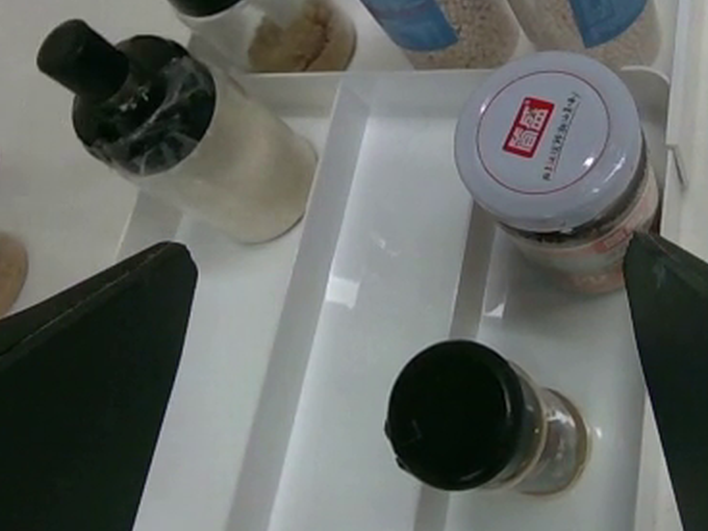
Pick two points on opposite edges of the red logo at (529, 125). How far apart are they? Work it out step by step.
True size ≈ 2.0 cm
Endpoints: (516, 154), (541, 100)
Size in the image = √((541 - 516)² + (154 - 100)²) = 60 px
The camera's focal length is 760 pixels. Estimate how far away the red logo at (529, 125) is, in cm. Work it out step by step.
Depth = focal length × true size / size in the image = 760 × 2.0 / 60 = 25.3 cm
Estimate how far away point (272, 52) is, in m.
0.383
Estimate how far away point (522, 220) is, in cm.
24.2
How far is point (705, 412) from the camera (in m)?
0.106
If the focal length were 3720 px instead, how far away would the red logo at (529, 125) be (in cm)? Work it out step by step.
Depth = focal length × true size / size in the image = 3720 × 2.0 / 60 = 124.0 cm
